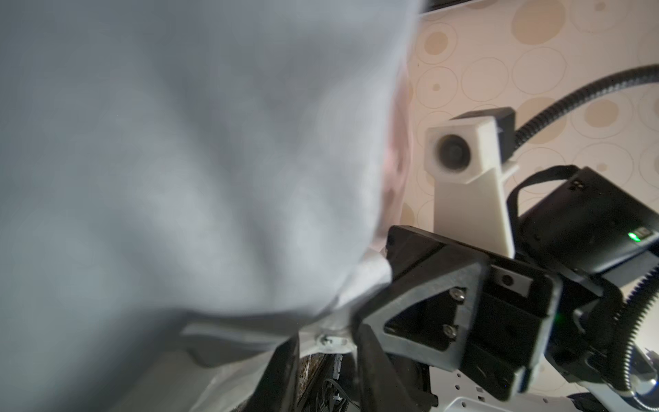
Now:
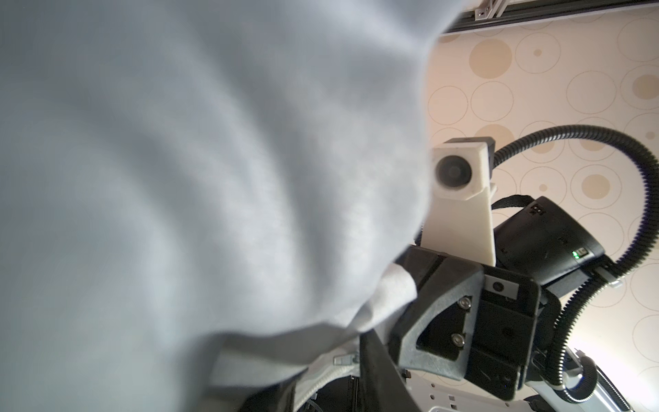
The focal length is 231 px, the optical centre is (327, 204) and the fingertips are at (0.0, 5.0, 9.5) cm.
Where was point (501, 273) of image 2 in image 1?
[514, 265]
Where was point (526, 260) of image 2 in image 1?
[566, 246]
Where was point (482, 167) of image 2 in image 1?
[483, 146]
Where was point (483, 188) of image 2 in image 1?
[486, 170]
